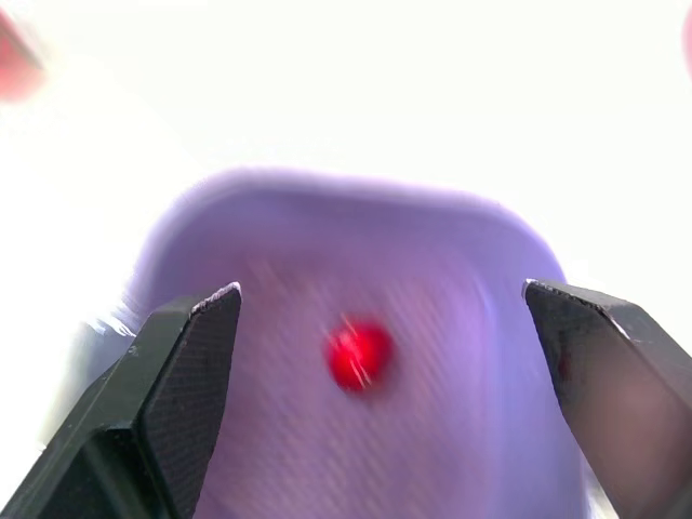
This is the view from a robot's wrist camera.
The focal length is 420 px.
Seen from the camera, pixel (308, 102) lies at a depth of 22.6 centimetres.
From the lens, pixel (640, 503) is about 6.4 centimetres away.
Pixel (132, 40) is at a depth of 22.1 centimetres.
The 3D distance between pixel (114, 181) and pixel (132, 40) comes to 7.9 centimetres.
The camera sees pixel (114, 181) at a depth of 20.4 centimetres.
